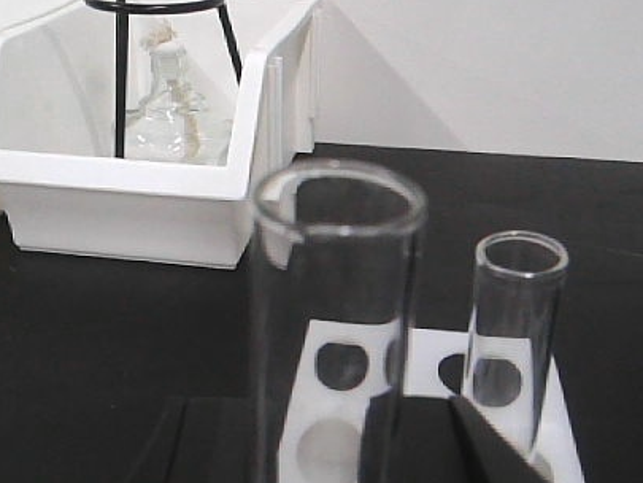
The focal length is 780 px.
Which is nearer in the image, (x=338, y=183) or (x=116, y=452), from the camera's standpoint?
(x=338, y=183)

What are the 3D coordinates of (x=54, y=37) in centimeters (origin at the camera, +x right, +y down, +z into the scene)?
(-16.2, -12.4, 48.2)

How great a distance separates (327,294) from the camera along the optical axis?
8.5 cm

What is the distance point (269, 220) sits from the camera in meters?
0.085

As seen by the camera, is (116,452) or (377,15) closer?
(116,452)

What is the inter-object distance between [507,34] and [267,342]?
52.0 cm

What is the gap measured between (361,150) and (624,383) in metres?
0.304

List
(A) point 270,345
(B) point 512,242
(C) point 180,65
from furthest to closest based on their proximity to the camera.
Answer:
(C) point 180,65, (B) point 512,242, (A) point 270,345

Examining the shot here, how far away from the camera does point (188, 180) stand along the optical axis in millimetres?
391

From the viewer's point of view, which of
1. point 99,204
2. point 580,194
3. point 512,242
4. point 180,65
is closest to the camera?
point 512,242

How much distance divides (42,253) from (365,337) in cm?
39.2

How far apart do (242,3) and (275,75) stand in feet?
0.559

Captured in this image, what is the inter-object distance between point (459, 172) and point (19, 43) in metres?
0.301

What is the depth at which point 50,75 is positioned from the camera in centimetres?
47.8

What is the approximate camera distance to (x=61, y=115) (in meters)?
0.494

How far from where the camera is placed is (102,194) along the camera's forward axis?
40.5 cm

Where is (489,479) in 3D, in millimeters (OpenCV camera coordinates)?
(18, 26, 86)

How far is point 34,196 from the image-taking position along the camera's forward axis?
0.422 m

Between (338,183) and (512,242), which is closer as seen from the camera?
(338,183)

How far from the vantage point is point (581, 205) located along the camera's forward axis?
0.517m

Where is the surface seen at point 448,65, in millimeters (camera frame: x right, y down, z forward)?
(93, -128, 579)

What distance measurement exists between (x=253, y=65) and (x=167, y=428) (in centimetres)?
32.2

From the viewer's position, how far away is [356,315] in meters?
0.087
